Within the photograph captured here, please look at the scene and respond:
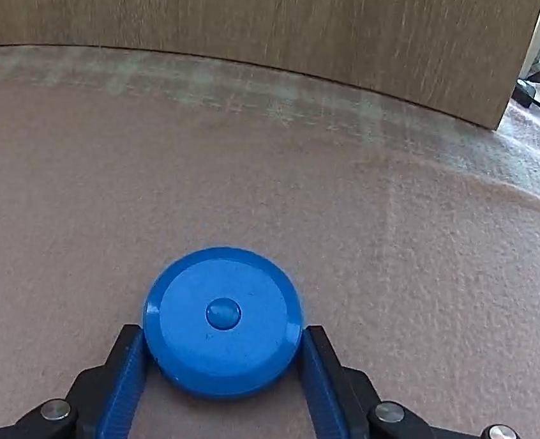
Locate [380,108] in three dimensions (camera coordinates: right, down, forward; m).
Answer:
(0.063, -0.061, 0.209)

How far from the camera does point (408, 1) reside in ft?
0.59

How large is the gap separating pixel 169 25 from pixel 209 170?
0.382 ft

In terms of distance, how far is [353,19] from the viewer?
0.20 meters

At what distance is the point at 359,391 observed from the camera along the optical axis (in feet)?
0.28

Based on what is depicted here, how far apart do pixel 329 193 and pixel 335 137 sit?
38 millimetres

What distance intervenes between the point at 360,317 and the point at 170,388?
69mm

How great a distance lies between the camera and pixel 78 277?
0.13 metres

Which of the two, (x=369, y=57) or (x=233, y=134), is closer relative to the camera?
(x=233, y=134)

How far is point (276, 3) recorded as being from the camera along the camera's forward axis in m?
0.20

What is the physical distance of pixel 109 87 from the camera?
0.20 meters

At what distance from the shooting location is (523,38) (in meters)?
0.17

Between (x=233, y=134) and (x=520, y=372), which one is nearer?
(x=520, y=372)

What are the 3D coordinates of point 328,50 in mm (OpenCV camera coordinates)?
(35, -97, 210)

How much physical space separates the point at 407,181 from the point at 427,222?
24mm

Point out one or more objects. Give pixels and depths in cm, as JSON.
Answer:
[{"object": "round blue disc", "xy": [221, 325], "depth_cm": 11.0}]

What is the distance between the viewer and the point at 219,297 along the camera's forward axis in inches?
4.53

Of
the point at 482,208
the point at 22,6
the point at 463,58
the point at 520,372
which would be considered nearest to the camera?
the point at 520,372
